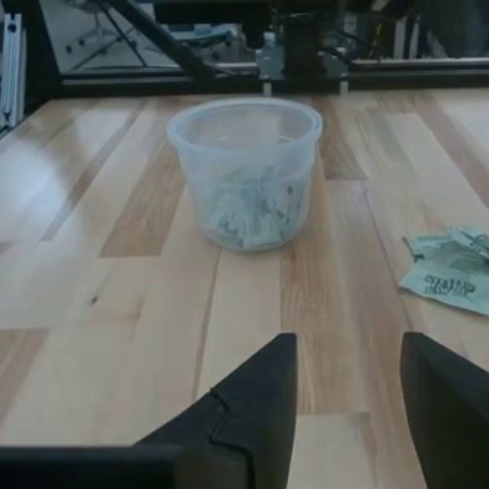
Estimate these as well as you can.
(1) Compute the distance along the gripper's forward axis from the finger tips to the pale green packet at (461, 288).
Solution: ~19.4 cm.
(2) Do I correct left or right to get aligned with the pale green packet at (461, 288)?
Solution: Right.
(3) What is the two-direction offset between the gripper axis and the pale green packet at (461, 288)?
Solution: Right 9.2 cm and down 6.8 cm.
